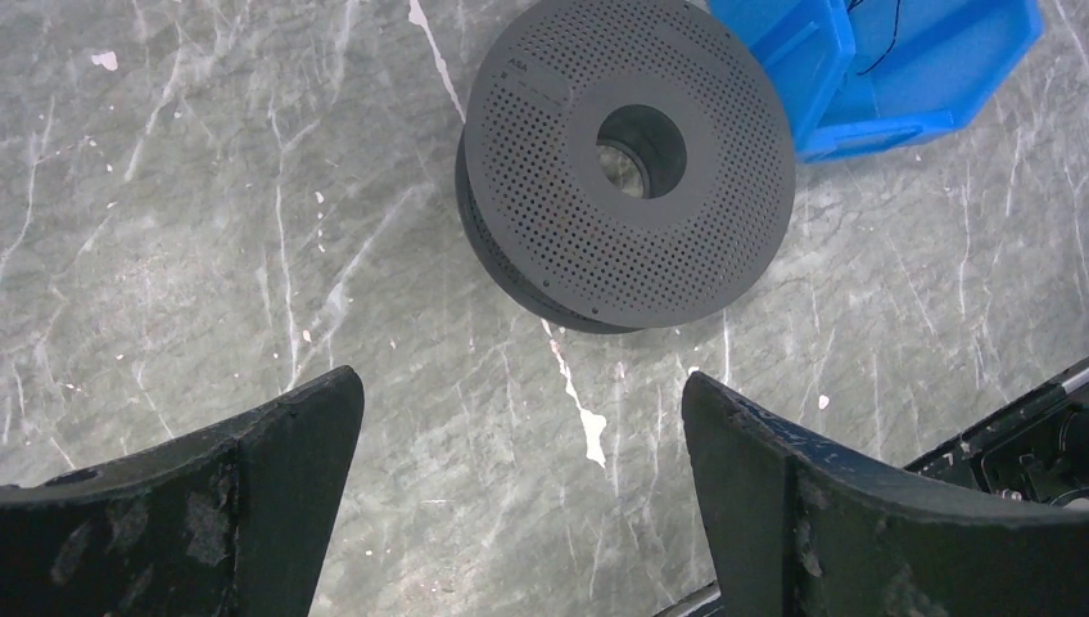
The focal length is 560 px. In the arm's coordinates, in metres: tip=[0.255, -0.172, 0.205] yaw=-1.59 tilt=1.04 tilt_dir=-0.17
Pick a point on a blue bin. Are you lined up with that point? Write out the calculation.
Blue bin: at (917, 86)
Going straight down, the gripper lands at: (452, 380)
Gap right in the image ≈ 0.324 m
Gap up in the image ≈ 0.216 m
Image right, in the arm's axes = (cos(yaw), sin(yaw)) = (cos(-1.59), sin(-1.59)) = (-0.019, -1.000)
Image up, in the arm's axes = (-sin(yaw), cos(yaw)) = (1.000, -0.019)
Move = gap right × image right + gap up × image up = 0.324 × (-0.019, -1.000) + 0.216 × (1.000, -0.019) = (0.210, -0.328) m
New position = tip + move = (0.255, -0.172) + (0.210, -0.328) = (0.465, -0.500) m
Distance to move = √(0.210² + (-0.328)²) = 0.389 m
Lined up (within 0.02 m)? 0.389 ≥ 0.02, so no
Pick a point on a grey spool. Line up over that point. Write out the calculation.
Grey spool: at (622, 73)
Going straight down, the gripper lands at: (452, 380)
Gap right in the image ≈ 0.083 m
Gap up in the image ≈ 0.173 m
Image right, in the arm's axes = (cos(yaw), sin(yaw)) = (cos(-1.59), sin(-1.59)) = (-0.019, -1.000)
Image up, in the arm's axes = (-sin(yaw), cos(yaw)) = (1.000, -0.019)
Move = gap right × image right + gap up × image up = 0.083 × (-0.019, -1.000) + 0.173 × (1.000, -0.019) = (0.171, -0.086) m
New position = tip + move = (0.255, -0.172) + (0.171, -0.086) = (0.426, -0.258) m
Distance to move = √(0.171² + (-0.086)²) = 0.191 m
Lined up before the move (within 0.02 m)? 0.191 ≥ 0.02, so no
